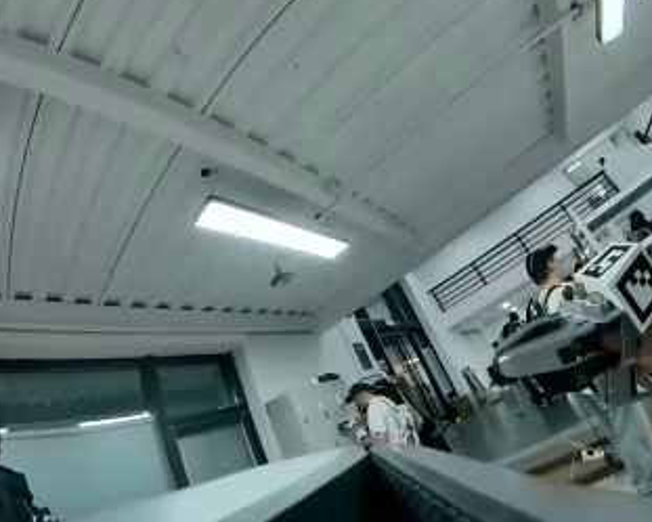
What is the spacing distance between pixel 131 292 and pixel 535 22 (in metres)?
3.70

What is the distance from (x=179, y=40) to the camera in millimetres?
1271

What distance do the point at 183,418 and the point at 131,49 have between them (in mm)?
2914

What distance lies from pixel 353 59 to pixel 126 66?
1.22 meters

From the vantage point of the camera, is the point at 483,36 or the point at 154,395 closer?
the point at 483,36

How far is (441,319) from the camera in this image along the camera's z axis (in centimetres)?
364.5

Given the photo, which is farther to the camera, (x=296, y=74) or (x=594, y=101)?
(x=594, y=101)

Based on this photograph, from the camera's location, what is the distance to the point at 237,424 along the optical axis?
3032 millimetres

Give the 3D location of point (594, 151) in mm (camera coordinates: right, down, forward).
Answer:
(2945, -1309, 2739)

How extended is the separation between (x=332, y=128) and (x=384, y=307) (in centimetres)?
237.0

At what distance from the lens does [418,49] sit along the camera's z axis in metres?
1.80

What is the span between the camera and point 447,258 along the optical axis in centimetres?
383.7

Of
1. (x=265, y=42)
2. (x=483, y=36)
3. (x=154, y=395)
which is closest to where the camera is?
(x=265, y=42)

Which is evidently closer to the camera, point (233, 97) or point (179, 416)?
point (233, 97)

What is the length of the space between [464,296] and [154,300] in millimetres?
3331

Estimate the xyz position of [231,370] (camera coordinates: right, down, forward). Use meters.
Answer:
(-1.040, 1.161, 3.278)

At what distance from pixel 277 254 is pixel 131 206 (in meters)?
1.42

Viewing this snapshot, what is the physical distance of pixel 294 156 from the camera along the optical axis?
7.111ft

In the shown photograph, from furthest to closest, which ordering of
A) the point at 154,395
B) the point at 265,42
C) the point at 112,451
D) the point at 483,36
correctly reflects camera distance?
the point at 154,395
the point at 112,451
the point at 483,36
the point at 265,42

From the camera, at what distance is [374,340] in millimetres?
3620

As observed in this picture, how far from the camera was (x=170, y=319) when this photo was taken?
2.80m

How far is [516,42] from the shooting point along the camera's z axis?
5.985 feet

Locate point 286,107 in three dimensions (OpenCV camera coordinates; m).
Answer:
(-0.254, -0.930, 1.857)
